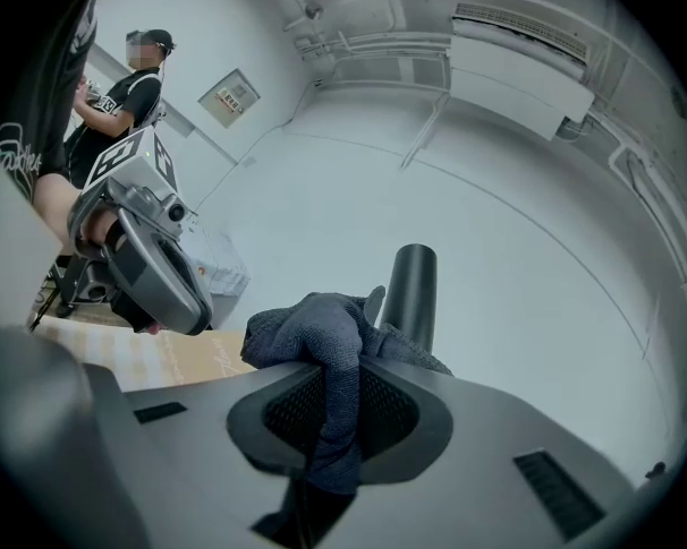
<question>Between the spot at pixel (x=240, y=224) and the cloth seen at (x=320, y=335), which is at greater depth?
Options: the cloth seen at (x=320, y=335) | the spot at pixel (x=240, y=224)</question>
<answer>the spot at pixel (x=240, y=224)</answer>
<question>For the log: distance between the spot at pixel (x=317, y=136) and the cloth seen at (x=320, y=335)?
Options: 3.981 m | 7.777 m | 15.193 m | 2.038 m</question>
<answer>2.038 m</answer>
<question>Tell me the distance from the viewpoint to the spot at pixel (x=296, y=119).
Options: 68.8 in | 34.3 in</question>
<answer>68.8 in</answer>
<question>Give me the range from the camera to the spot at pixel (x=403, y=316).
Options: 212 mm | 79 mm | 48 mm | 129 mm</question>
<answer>129 mm</answer>
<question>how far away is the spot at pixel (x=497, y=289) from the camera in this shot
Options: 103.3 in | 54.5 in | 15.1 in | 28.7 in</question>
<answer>28.7 in</answer>
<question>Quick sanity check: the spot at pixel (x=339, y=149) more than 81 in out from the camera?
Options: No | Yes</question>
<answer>No</answer>
